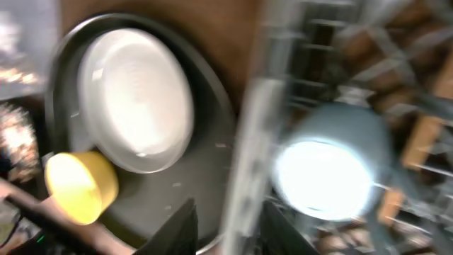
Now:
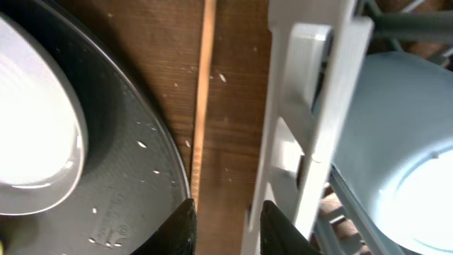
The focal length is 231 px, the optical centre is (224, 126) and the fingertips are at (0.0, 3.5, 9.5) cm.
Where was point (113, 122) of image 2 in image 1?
[209, 127]
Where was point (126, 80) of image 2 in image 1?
[224, 95]
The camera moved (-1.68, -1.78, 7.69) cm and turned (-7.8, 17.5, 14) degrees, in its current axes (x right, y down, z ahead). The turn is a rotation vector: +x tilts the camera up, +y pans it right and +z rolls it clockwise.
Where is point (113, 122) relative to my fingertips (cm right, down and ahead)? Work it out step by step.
Match in image 1: (209, 127)
Lens distortion: small
Corrected for the turn = (209, 127) rotated by (7.8, -17.5, -14) degrees = (131, 107)
Parallax in x = 131 - 113 = 18 px
Pixels from centre = 131 - 224 = -93 px
Depth = (focal length × move right - pixels from centre × move ahead) / parallax = (231 × (-1.68) - (-93) × 7.69) / 18 = (-388.08 - (-715.17)) / 18 = 327.09 / 18 = 18.2 cm
Right of the camera = (x - centre x) × depth / focal length = (113 - 224) × 18.2 / 231 = -8.7 cm
Down from the camera = (y - centre y) × depth / focal length = (122 - 126) × 18.2 / 231 = -0.3 cm
Offset = (right, down, depth) - fingertips = (-8.7, -0.3, 18.2) - (0.0, 3.5, 9.5) = (-8.7, -3.8, 8.7) cm
Between the fingers? no
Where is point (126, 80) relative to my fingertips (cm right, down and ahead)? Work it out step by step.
Match in image 1: (224, 95)
Lens distortion: small, but the parallax is too slight for a reliable depth
Estimated depth ≈ 15.1 cm
Right of the camera = (x - centre x) × depth / focal length = (126 - 224) × 15.1 / 231 = -6.4 cm
Down from the camera = (y - centre y) × depth / focal length = (80 - 126) × 15.1 / 231 = -3.0 cm
Offset = (right, down, depth) - fingertips = (-6.4, -3.0, 15.1) - (0.0, 3.5, 9.5) = (-6.4, -6.5, 5.6) cm
Between the fingers? no
